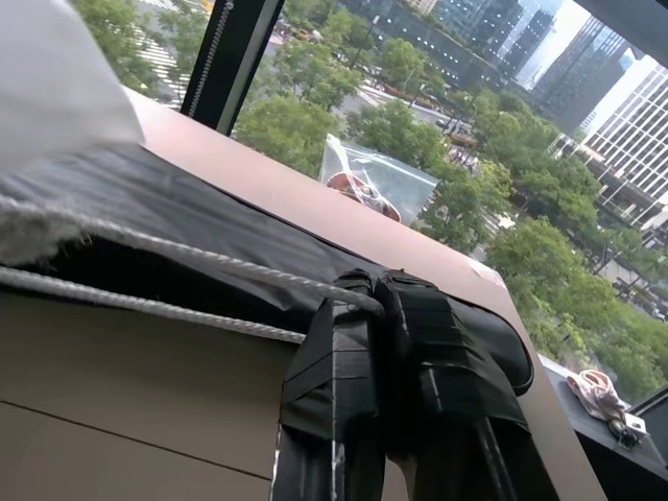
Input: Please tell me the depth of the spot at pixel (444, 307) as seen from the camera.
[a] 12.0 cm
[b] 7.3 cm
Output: [b] 7.3 cm
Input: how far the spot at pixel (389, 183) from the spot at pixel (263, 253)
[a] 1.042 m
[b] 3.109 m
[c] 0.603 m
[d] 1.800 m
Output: [c] 0.603 m
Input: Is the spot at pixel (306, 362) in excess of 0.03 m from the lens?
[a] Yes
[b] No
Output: [a] Yes
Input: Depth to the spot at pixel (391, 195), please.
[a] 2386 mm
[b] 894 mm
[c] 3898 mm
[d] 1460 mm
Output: [b] 894 mm
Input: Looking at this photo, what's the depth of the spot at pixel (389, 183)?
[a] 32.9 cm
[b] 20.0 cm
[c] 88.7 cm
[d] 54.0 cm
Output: [c] 88.7 cm
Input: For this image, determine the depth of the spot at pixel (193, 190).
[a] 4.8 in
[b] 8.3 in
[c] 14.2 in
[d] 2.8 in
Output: [c] 14.2 in
